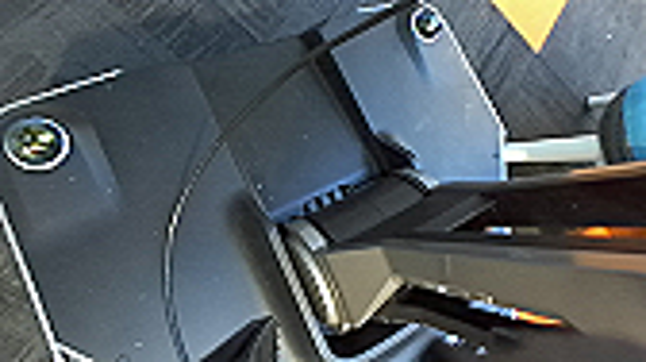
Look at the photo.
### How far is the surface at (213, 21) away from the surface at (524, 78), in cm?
It comes to 85.3 cm.

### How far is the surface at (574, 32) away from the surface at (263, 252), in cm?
It comes to 124.5 cm.

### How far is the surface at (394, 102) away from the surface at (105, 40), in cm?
It comes to 53.9 cm.

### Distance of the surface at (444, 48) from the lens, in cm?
Maybe 54.7 cm.

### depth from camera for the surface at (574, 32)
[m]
Depth: 1.077 m.

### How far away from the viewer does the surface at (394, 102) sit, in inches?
Approximately 19.7 in.

